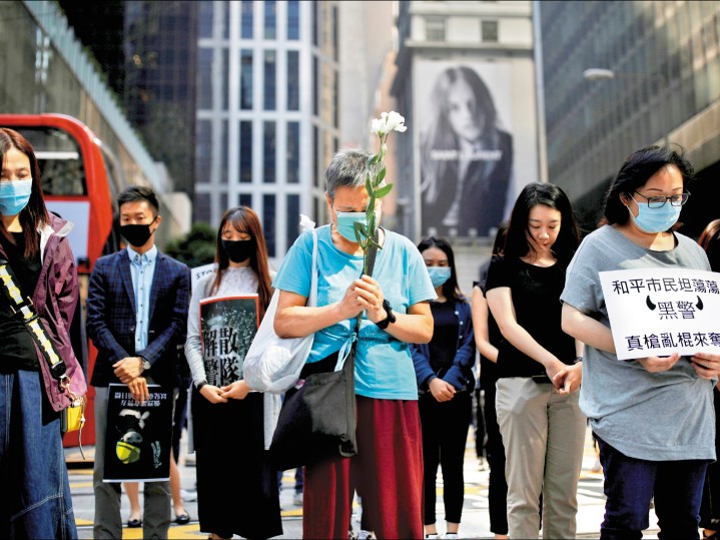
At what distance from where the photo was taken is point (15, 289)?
9.07 feet

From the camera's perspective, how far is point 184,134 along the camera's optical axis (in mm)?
56529

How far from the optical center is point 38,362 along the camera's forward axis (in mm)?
2757

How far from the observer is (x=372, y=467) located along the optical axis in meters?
2.68

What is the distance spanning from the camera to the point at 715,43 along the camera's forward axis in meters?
19.9

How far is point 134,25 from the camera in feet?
144

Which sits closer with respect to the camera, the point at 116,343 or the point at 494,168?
the point at 116,343

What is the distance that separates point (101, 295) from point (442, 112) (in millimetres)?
47299

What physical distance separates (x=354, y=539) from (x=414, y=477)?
6.74 ft

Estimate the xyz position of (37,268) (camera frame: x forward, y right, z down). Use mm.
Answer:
(2874, -1141, -4)

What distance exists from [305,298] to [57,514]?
113 centimetres

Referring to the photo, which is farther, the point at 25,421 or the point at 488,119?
the point at 488,119

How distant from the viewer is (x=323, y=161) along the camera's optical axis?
56794 millimetres

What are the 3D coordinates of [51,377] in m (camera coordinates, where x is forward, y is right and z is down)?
(2.79, -1.06, 0.37)

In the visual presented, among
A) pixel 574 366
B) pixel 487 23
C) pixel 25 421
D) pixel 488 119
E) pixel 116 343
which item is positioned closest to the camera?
pixel 25 421

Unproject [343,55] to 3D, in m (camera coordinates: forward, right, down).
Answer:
(14.92, -0.29, -3.92)

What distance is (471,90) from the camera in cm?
5118

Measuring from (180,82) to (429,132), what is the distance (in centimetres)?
2233

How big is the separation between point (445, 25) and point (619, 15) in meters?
28.7

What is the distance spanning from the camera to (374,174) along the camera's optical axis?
2.68 meters

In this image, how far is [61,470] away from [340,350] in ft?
3.55

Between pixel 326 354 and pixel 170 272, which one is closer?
pixel 326 354

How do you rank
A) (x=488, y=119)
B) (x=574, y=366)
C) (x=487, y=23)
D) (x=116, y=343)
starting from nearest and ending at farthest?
(x=574, y=366)
(x=116, y=343)
(x=488, y=119)
(x=487, y=23)
